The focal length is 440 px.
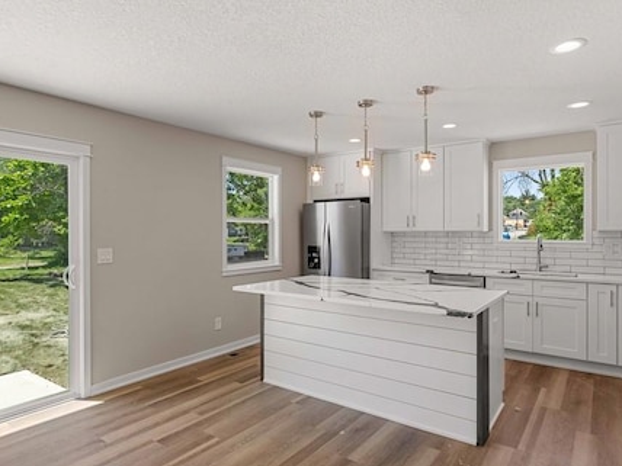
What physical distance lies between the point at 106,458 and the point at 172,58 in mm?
2379

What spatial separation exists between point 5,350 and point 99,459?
125cm

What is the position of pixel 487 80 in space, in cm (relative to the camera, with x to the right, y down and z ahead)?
(119, -103, 294)

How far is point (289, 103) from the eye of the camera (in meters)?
3.49

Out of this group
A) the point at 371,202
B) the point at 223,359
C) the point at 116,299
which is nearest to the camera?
the point at 116,299

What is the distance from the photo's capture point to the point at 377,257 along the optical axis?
5.45 meters

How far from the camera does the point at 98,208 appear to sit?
3.61 m

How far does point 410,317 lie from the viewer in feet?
9.97

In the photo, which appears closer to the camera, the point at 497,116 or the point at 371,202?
the point at 497,116

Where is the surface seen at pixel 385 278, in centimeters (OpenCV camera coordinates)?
(90, 54, 530)

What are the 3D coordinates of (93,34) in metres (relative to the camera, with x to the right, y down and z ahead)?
(-1.11, -1.02, 2.25)

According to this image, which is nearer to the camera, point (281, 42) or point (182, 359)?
point (281, 42)

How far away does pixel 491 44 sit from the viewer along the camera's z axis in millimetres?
2372

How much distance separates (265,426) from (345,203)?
2.94m

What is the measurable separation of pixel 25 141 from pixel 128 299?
1482 millimetres

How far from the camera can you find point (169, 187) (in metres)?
4.20

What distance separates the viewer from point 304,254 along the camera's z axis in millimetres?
5700

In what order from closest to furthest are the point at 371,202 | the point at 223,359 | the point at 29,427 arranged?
the point at 29,427 → the point at 223,359 → the point at 371,202

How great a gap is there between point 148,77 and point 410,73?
171 cm

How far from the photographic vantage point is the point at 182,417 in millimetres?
3133

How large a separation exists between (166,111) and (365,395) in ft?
9.16

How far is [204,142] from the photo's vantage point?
4555mm

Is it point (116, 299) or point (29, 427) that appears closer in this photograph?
point (29, 427)
